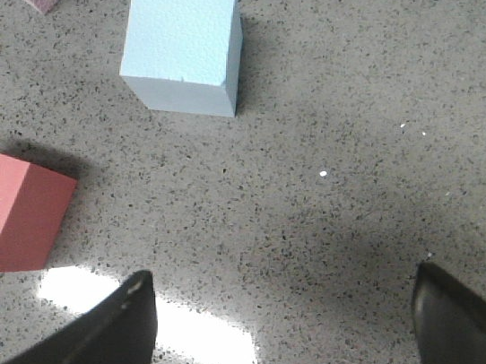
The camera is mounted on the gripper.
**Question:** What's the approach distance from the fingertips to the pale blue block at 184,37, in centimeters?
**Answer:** 16.2 centimeters

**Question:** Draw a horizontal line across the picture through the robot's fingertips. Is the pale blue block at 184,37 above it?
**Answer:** yes

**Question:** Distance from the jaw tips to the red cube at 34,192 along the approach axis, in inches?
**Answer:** 5.3 inches

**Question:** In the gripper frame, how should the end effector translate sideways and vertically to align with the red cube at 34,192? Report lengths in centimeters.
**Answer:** 14.5 centimeters to the left, 2.4 centimeters down

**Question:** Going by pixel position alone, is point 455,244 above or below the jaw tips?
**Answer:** above

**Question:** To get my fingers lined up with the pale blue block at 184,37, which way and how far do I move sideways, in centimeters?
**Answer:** 6.0 centimeters to the left

